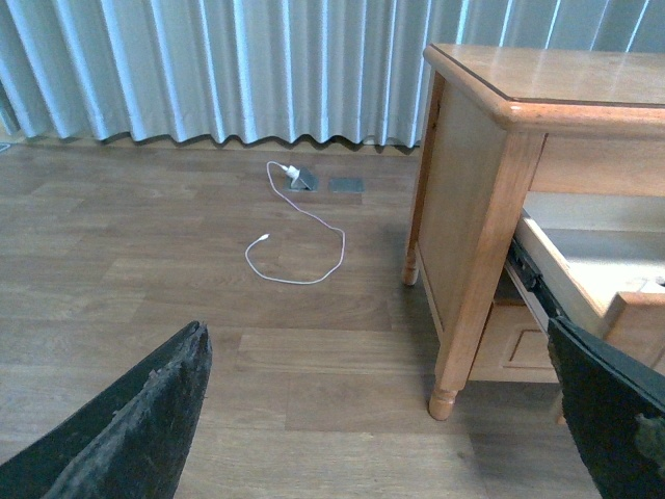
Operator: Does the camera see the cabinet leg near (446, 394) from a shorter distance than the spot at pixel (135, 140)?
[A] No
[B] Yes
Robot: B
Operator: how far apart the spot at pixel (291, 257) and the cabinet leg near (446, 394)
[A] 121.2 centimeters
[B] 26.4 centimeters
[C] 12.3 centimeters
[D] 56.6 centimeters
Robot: D
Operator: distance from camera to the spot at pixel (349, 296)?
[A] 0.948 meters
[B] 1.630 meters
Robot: A
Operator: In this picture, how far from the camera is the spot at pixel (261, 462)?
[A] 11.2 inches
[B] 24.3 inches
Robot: B
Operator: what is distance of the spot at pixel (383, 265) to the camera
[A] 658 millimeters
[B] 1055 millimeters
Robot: B
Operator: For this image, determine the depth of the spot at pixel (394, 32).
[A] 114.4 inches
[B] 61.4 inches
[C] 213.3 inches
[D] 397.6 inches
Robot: B
